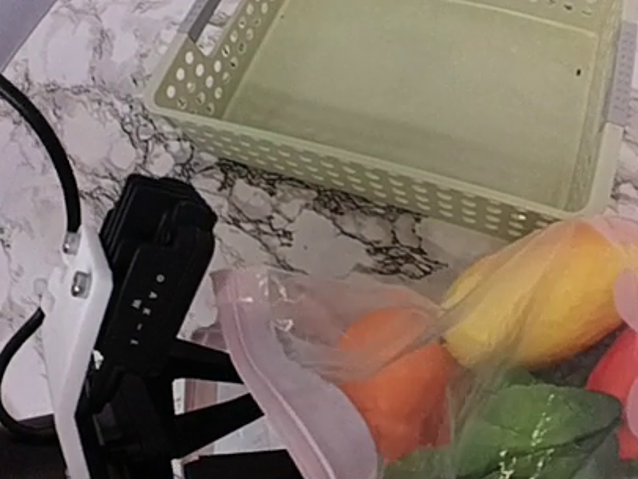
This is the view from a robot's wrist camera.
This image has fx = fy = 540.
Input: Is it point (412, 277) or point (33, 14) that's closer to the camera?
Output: point (412, 277)
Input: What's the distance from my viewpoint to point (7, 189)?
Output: about 470 mm
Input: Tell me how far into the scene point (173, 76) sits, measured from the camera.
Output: about 354 mm
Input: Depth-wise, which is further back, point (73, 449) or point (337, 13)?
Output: point (337, 13)
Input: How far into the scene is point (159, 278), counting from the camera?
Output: about 136 mm
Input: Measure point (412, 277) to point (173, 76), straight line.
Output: about 212 mm
